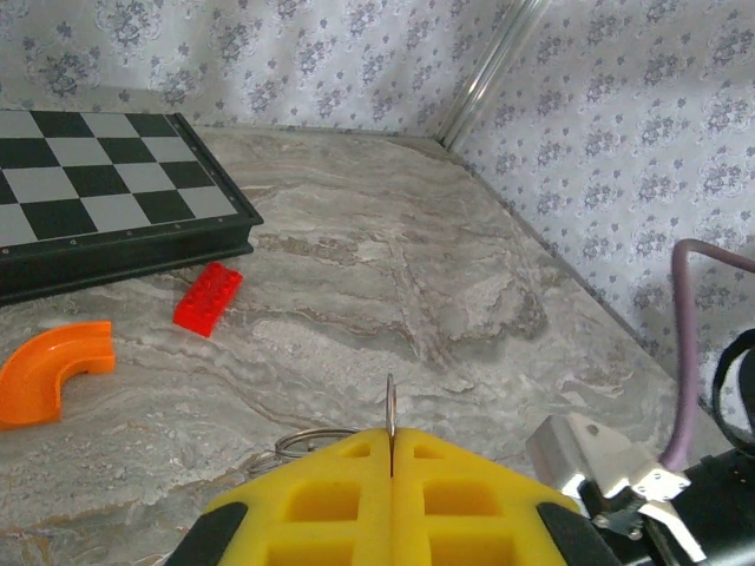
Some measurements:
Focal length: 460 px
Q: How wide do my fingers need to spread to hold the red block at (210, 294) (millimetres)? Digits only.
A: 31
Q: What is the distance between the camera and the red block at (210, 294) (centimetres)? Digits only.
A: 38.3
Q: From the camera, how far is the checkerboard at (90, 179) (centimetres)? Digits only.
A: 38.3
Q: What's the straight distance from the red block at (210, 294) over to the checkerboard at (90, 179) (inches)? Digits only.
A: 5.5
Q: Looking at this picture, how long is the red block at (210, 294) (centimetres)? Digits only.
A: 6.2
